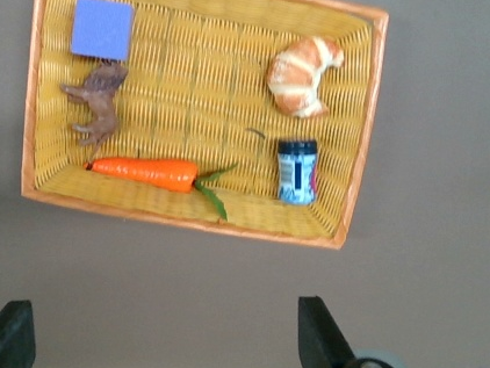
offset from gripper axis to the brown basket at [209, 34]: 1.2 inches to the right, 5.7 inches up
the brown basket at [209, 34] along-axis offset from the jaw tips: 16.4 inches
